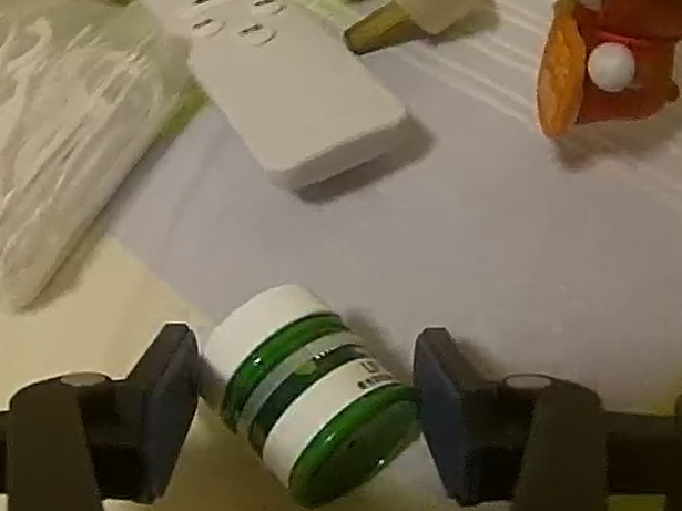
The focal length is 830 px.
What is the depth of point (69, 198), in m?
0.196
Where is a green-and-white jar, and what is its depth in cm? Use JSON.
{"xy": [316, 396], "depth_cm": 13.3}
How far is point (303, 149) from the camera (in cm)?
19.3
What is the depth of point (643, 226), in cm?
19.0
